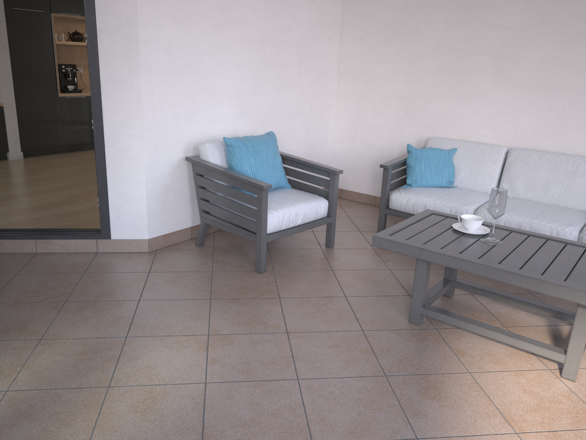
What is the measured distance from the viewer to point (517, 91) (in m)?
4.00

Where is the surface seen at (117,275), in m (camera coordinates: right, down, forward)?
(-1.11, 0.35, 3.20)

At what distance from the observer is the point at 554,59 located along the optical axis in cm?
380

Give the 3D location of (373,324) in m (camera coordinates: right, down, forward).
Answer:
(0.44, 0.56, 2.73)

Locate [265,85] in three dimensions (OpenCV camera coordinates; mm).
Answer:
(-228, -1106, 4166)

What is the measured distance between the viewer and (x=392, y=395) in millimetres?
2152

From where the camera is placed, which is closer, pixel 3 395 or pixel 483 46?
pixel 3 395

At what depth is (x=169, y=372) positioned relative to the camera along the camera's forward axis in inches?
88.4

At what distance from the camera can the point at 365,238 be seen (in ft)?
13.4

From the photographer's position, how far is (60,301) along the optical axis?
284 cm

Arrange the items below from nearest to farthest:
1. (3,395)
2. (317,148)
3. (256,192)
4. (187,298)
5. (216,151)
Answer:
1. (3,395)
2. (187,298)
3. (256,192)
4. (216,151)
5. (317,148)

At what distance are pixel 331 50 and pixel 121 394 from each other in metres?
3.72

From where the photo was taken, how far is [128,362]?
90.6 inches

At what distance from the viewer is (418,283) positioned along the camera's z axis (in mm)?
2684

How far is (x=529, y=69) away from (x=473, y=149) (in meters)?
0.73

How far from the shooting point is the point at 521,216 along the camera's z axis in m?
3.44

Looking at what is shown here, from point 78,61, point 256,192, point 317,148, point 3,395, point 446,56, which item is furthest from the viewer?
point 78,61

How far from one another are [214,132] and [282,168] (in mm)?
593

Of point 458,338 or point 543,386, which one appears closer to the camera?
point 543,386

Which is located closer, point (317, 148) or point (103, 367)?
point (103, 367)

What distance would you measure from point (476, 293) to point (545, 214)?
912 mm

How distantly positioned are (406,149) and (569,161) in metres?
1.40

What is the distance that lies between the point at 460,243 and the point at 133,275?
1975mm
